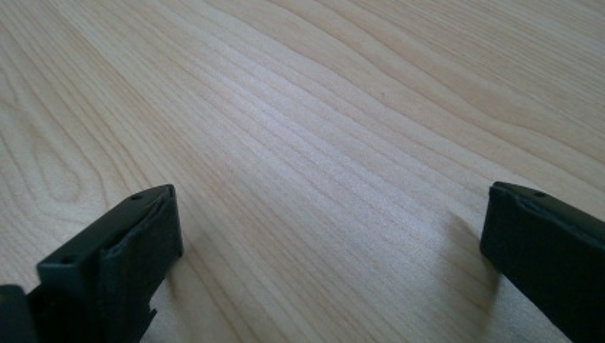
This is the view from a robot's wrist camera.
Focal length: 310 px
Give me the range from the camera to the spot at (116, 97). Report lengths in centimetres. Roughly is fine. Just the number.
12
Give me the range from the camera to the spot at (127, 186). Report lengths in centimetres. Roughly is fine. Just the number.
10
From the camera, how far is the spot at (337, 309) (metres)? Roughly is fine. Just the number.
0.09
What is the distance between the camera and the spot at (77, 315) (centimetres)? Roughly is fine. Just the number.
5
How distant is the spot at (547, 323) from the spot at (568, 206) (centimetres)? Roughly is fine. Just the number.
4
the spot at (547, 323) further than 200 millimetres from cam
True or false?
False
